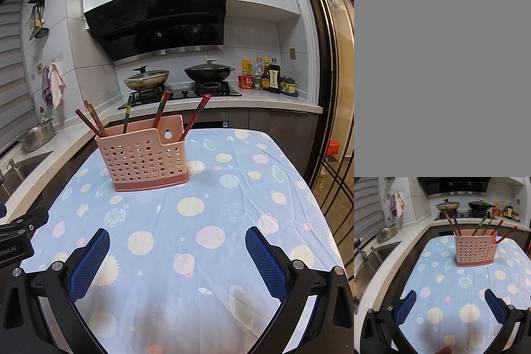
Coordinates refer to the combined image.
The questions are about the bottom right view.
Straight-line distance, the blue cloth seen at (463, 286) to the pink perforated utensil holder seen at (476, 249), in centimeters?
The distance is about 14.7cm.

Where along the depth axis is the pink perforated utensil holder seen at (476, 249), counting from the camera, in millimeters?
Somewhere near 296mm.

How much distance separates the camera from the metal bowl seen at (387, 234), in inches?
Looks like 26.3in.

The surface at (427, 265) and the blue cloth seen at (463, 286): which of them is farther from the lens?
It would be the surface at (427, 265).

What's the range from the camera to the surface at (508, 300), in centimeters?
Looks like 20.4cm.

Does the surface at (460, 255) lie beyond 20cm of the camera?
yes

